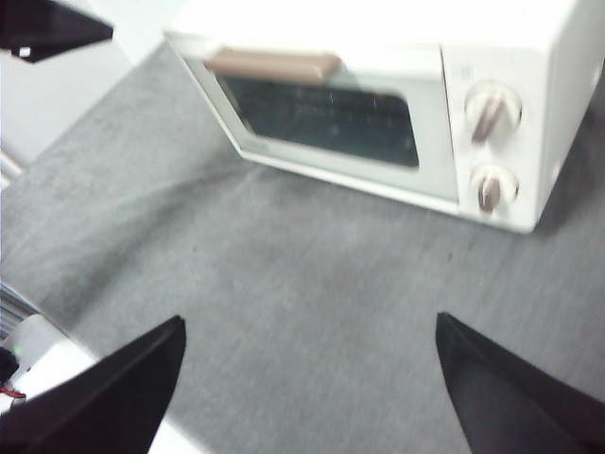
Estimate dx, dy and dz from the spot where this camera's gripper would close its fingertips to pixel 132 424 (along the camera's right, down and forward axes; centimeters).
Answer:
(-4.0, 1.4, -2.9)

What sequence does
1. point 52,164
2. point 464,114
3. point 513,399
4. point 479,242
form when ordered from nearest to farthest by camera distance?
point 513,399
point 464,114
point 479,242
point 52,164

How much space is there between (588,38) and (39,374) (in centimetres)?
61.7

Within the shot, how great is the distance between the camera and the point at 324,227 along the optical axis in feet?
1.568

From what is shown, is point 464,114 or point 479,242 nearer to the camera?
point 464,114

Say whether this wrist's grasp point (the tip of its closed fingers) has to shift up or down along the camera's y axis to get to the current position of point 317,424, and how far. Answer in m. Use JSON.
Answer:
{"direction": "down", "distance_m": 0.135}

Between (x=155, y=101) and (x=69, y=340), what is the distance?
457mm

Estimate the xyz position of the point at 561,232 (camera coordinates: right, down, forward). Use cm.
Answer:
(22.6, 0.6, 38.6)

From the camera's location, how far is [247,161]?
593 millimetres

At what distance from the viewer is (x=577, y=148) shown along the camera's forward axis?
1.418 feet

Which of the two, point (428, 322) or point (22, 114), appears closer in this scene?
point (428, 322)

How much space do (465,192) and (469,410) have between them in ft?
0.962

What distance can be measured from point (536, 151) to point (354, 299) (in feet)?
0.667

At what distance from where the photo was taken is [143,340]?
10.4 cm

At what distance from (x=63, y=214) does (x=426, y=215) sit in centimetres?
54.3

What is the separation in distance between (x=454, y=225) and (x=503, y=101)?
0.170m

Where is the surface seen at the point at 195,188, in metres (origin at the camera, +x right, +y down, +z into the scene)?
(-0.160, -0.051, 0.593)

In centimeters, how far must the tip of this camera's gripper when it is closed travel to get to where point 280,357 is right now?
29.5

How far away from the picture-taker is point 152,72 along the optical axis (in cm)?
85.6

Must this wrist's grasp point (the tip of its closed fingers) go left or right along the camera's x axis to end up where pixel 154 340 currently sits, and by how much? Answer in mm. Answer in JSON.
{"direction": "left", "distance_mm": 39}

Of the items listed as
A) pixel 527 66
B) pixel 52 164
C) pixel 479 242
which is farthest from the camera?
pixel 52 164

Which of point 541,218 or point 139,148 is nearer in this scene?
point 541,218

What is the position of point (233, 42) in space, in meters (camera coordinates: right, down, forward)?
(-0.068, -0.164, 0.382)

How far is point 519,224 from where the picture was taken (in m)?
0.366

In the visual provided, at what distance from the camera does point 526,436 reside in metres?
0.080

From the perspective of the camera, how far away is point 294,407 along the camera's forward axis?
370 millimetres

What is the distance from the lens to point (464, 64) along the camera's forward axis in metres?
0.274
